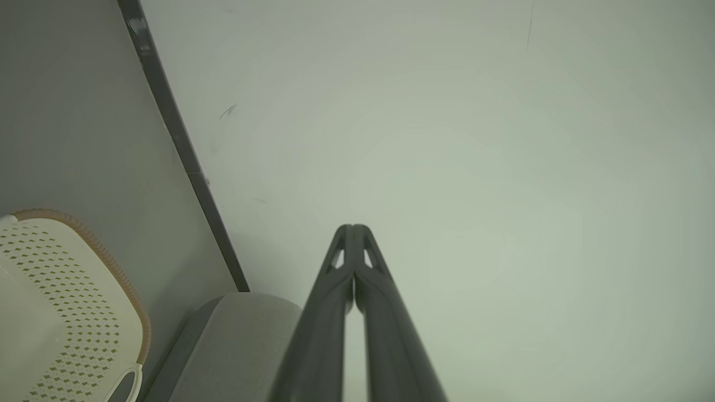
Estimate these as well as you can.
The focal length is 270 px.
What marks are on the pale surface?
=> A few faint scuffs or scratches
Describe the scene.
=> A gripper points over a large, plain pale surface with a dark strip along its left edge. Beyond the strip is a grey area, with a cream plastic item at the lower left and a rounded grey object beside it.
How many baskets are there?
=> One
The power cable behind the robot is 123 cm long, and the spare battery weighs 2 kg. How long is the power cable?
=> 123 cm
Which sits further from the lens, the spot at (239, 345) or the basket at (112, 262)? Format: JSON
=> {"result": "spot at (239, 345)"}
